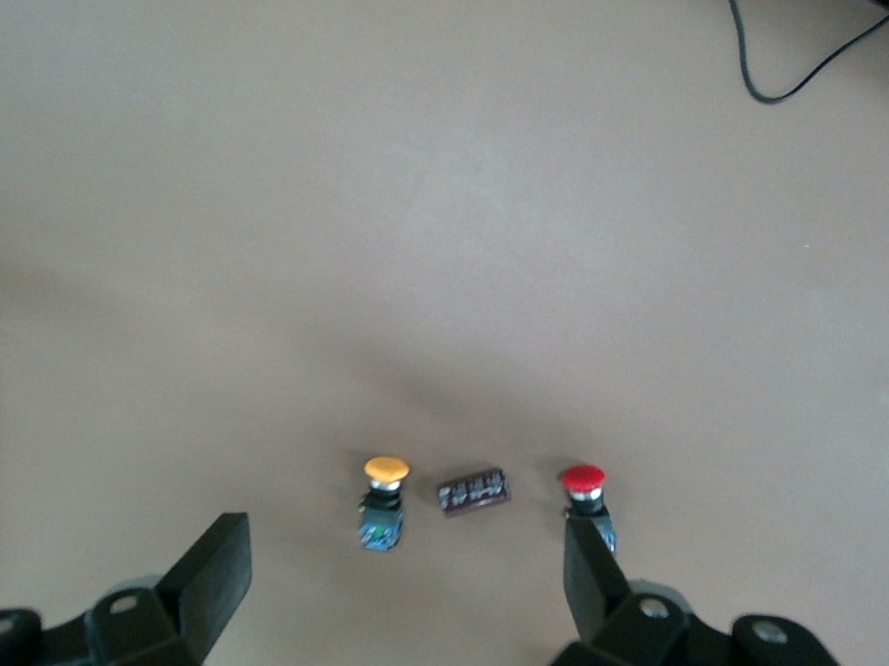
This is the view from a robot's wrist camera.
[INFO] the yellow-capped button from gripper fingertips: 326 millimeters
